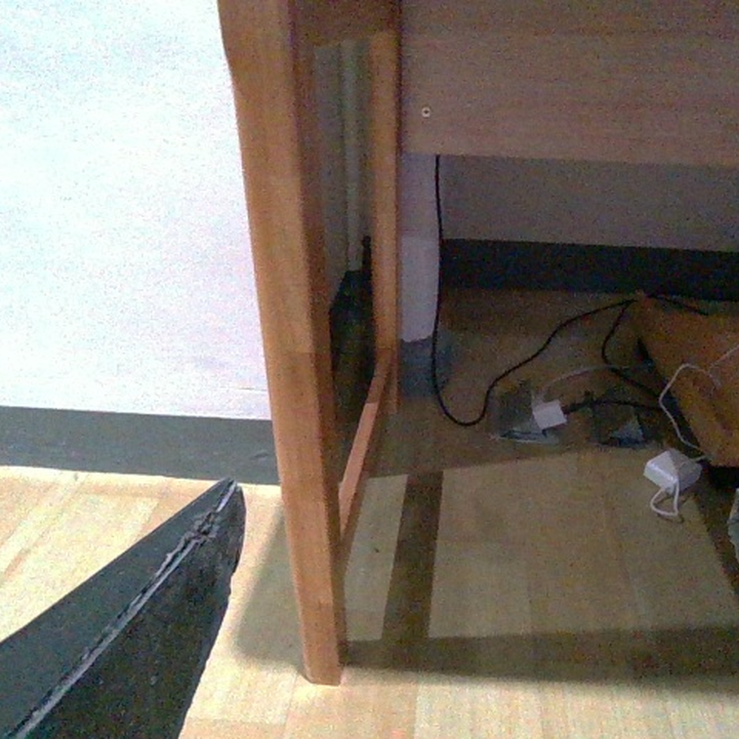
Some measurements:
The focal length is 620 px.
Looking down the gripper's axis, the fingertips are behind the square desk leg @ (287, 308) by 0.28 meters.
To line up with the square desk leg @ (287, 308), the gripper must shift left.
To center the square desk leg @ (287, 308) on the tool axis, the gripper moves 0.10 meters left and 0.09 meters down.
